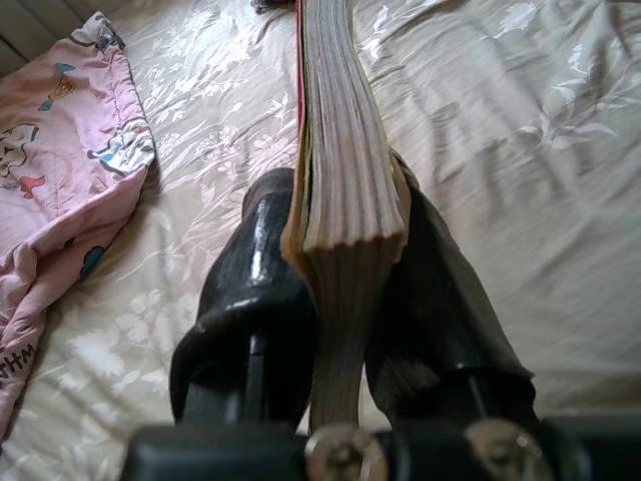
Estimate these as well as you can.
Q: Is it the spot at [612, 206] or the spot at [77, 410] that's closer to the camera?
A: the spot at [612, 206]
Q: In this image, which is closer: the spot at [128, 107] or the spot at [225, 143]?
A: the spot at [225, 143]
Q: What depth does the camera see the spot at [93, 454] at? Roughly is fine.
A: 429 millimetres
